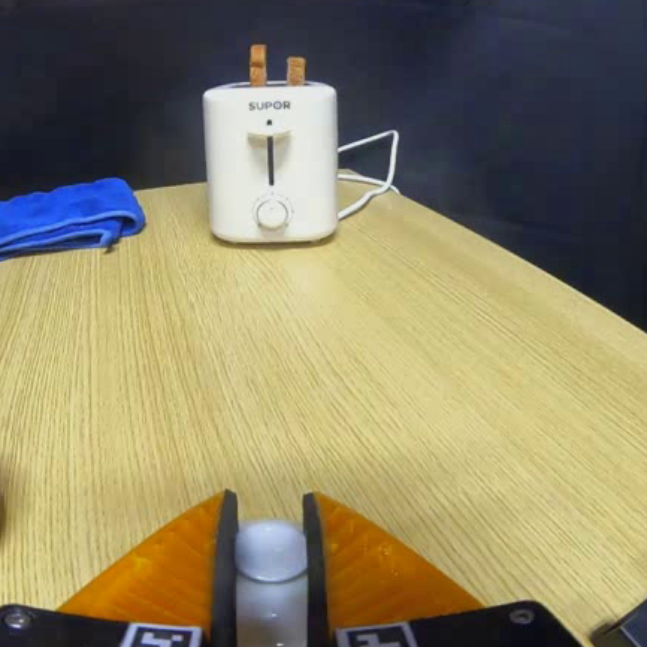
**Question:** In the frame, is the white toaster to the right or to the left of the blue towel at pixel (76,215)?
**Answer:** right

**Question:** Hey, quick question: would the white toaster be narrow enough for the gripper if the fingers open to 300 mm?
**Answer:** Yes

